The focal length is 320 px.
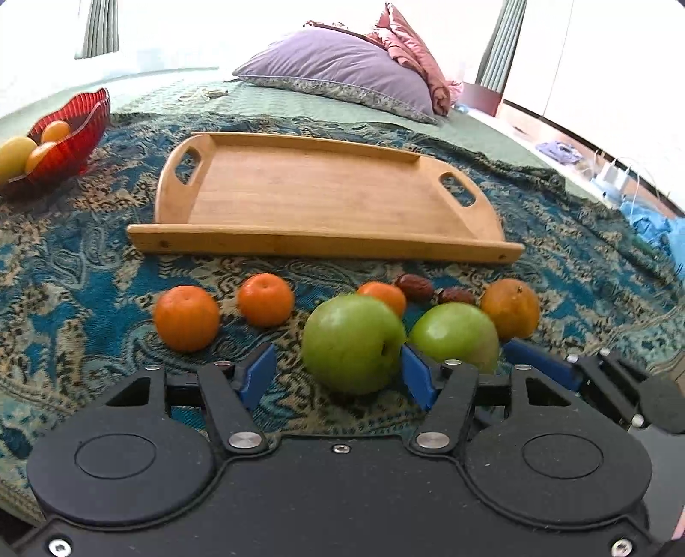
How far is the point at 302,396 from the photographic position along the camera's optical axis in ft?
0.544

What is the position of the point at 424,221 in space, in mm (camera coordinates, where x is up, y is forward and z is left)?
(52, 338, -91)

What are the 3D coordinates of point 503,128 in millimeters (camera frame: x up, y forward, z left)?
(658, 1245, -756)

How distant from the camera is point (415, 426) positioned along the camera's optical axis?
162 mm

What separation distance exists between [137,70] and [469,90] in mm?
1903

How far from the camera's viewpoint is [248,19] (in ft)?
3.885

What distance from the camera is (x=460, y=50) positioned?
1.416 m

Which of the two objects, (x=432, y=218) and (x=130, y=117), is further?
(x=130, y=117)

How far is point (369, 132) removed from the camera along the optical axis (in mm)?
585

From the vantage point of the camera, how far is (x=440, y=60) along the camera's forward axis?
145.1 cm

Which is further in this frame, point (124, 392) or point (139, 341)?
point (139, 341)

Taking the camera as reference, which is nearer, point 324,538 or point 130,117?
point 324,538

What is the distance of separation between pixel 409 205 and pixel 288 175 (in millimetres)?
147

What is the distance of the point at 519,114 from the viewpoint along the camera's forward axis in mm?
1375

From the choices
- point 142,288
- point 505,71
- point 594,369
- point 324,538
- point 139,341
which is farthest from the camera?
point 505,71

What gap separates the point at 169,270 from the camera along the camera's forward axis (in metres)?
0.218

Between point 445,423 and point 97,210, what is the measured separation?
351 mm

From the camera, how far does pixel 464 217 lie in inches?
14.11

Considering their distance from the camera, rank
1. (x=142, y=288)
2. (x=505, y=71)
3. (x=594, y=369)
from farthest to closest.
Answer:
(x=505, y=71) > (x=142, y=288) > (x=594, y=369)

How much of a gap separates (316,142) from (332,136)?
115 millimetres

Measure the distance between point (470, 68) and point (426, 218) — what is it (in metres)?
1.736

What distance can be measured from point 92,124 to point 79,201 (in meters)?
0.104

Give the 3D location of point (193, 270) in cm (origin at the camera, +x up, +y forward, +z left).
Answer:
(-0.1, 22.4, 11.2)
